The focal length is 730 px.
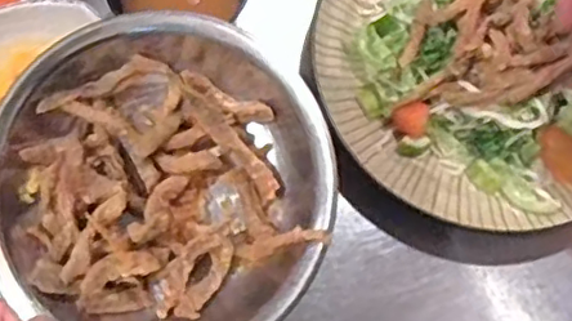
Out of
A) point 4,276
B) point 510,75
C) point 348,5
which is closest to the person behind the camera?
point 4,276

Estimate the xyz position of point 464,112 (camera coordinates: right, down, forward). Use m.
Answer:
(0.117, -0.032, 0.489)

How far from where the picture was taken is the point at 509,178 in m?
0.49

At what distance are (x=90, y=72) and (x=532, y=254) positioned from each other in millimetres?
320

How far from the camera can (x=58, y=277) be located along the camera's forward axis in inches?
14.09

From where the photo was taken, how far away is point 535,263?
1.657 feet

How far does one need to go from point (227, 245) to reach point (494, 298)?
8.65 inches

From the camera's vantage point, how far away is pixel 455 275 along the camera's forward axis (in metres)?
0.50

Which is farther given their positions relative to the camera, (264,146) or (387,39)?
(387,39)

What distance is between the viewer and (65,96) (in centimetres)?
36.8

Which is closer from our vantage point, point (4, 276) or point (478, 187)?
point (4, 276)

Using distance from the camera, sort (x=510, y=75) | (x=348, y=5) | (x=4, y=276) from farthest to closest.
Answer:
(x=348, y=5) → (x=510, y=75) → (x=4, y=276)

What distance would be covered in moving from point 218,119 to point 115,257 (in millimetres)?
86

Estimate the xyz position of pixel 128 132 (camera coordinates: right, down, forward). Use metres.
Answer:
(-0.082, -0.015, 0.370)

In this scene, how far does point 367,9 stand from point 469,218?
16.4cm

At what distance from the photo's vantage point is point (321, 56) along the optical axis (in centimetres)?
50.2

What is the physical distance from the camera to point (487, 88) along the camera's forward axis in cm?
47.7

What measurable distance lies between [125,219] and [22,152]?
0.209 ft

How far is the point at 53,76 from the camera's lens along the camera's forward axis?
0.38 meters

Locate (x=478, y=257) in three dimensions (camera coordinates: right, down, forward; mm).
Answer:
(131, 66, 513)

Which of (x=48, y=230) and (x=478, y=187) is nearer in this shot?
(x=48, y=230)

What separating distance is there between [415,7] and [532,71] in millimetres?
90

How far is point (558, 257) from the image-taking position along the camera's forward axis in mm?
507
